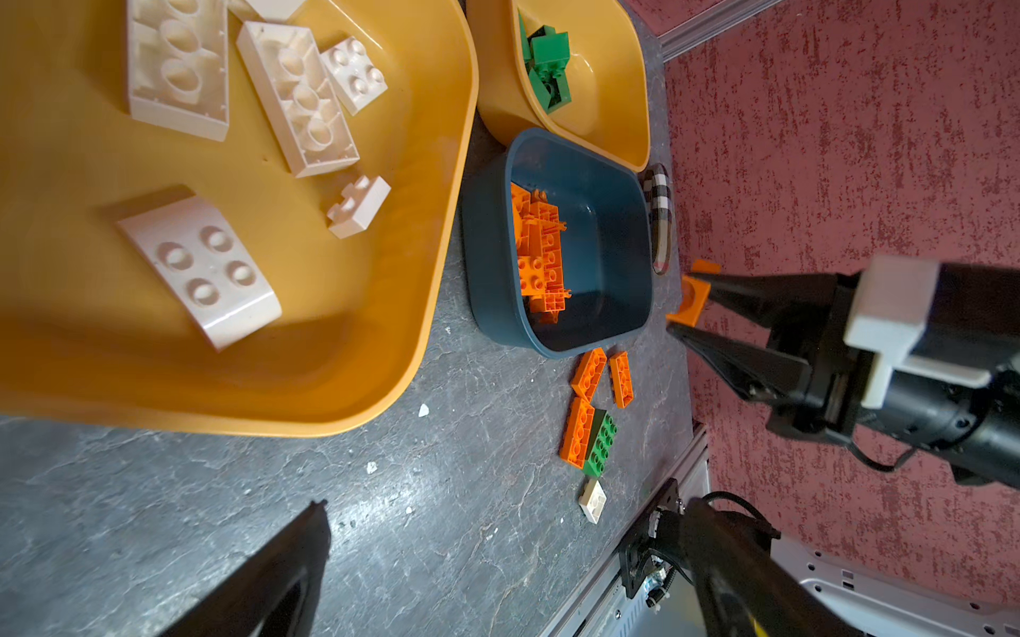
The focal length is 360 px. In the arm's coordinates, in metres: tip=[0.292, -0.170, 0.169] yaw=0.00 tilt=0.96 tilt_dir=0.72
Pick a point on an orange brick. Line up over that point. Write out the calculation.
Orange brick: pixel (582, 412)
Spot straight below the gripper: (302, 433)
Error right in the picture ≈ 0.279 m
Error up in the picture ≈ -0.019 m, after correcting for the viewing angle (in raw pixels, the point is above the landing spot)
Picture right, in the arm's axes = (cos(yaw), sin(yaw)) = (cos(0.00), sin(0.00)) = (1.000, 0.000)
Picture up, in the arm's axes = (-sin(yaw), cos(yaw)) = (0.000, 1.000)
Move = error right · picture right + error up · picture up = 0.279 · (1.000, 0.000) + (-0.019) · (0.000, 1.000) = (0.279, -0.019) m
Goal = tip + move = (0.292, -0.170) + (0.279, -0.019) = (0.571, -0.189) m
Distance to move = √(0.279² + (-0.019)²) = 0.280 m
Lined up to begin with (within 0.02 m)? 0.280 ≥ 0.02, so no
